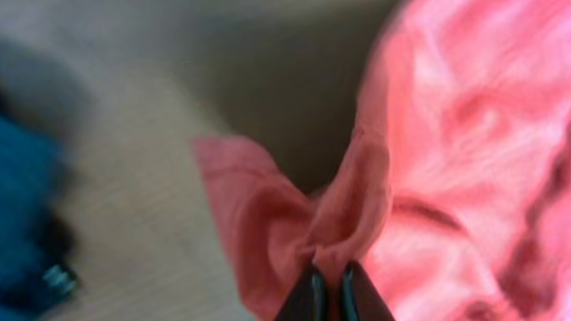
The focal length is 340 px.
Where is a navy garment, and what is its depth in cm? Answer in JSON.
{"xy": [33, 277], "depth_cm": 20.4}
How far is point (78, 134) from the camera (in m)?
0.253
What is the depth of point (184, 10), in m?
0.258
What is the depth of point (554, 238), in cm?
26.3
